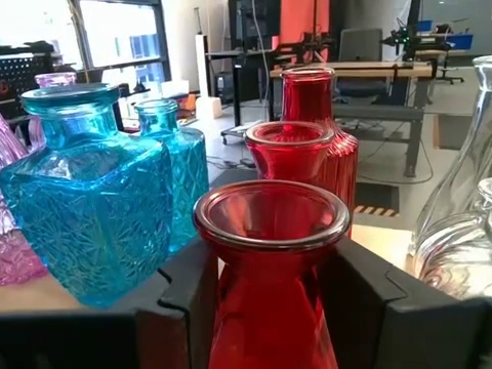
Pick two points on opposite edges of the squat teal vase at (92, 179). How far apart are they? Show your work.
Actual size ≈ 8.3 cm
Edges: (24, 232), (148, 138)
Size in pixels = sqrt((148 - 24)^2 + (232 - 138)^2) = 156 px
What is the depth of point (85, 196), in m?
0.152
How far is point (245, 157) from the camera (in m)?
3.301
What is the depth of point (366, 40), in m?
3.404
